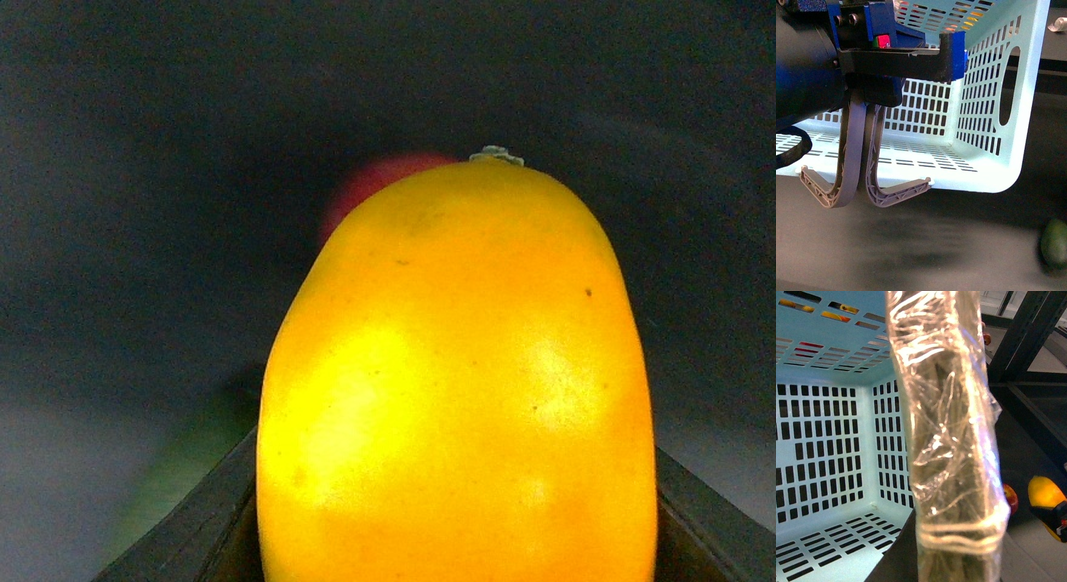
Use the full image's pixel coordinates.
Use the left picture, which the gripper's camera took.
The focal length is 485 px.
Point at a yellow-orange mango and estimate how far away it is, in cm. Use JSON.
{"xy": [460, 388], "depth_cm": 6.3}
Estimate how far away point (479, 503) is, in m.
0.061
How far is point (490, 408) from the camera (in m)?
0.063
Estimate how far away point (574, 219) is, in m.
0.074
